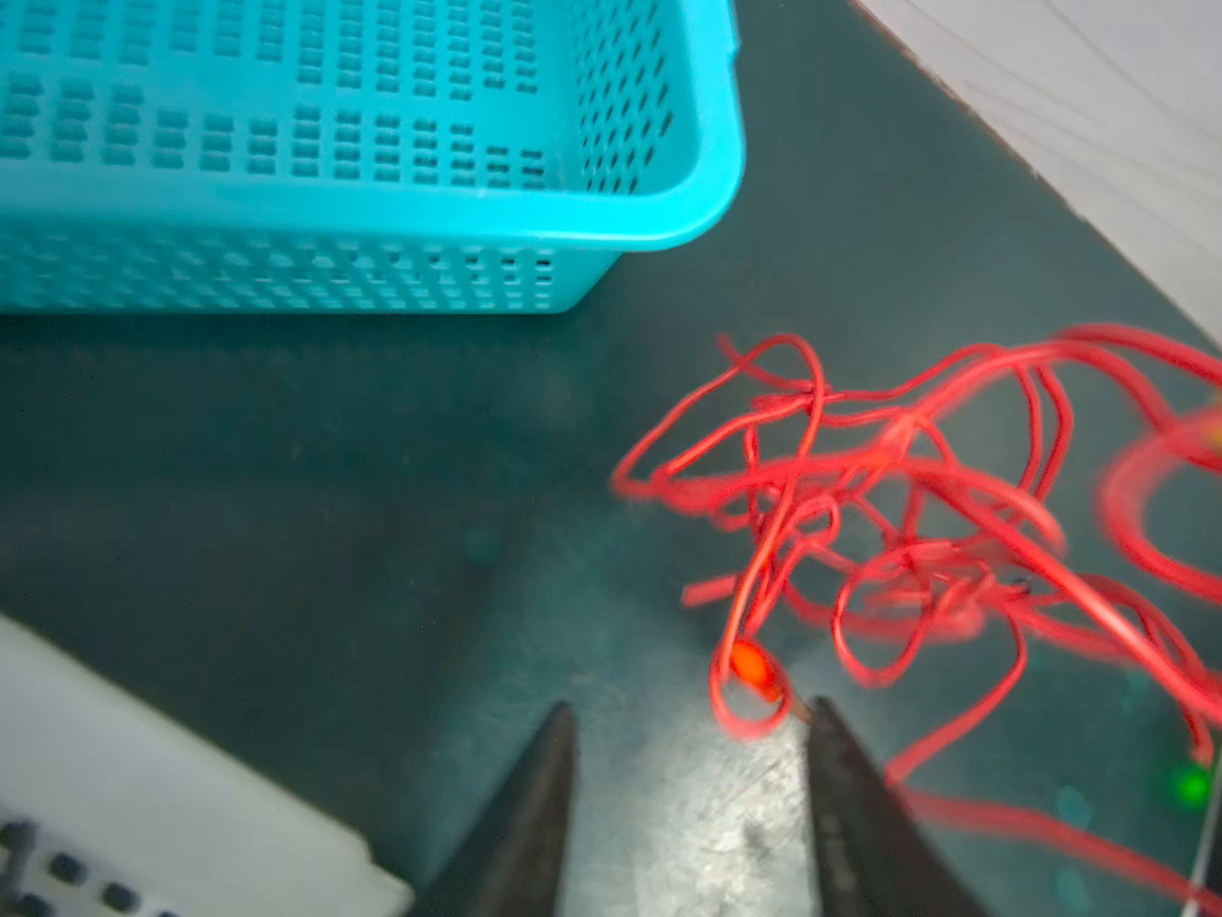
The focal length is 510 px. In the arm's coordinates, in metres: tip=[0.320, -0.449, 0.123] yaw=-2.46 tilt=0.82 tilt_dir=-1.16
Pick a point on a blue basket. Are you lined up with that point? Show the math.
Blue basket: pixel (215, 154)
Where the gripper would land if lowered straight down: (608, 676)
Offset right in the picture: about -0.167 m
Offset up in the picture: about 0.187 m
Picture right, in the arm's axes = (cos(yaw), sin(yaw)) = (cos(-2.46), sin(-2.46)) = (-0.777, -0.630)
Picture up, in the arm's axes = (-sin(yaw), cos(yaw)) = (0.630, -0.777)
Move = offset right * picture right + offset up * picture up = -0.167 * (-0.777, -0.630) + 0.187 * (0.630, -0.777) = (0.248, -0.040) m
New position = tip + move = (0.320, -0.449) + (0.248, -0.040) = (0.568, -0.489) m
Length of the move = sqrt(0.248^2 + (-0.040)^2) = 0.251 m
Lined up (within 0.02 m)? 0.251 >= 0.02, so no
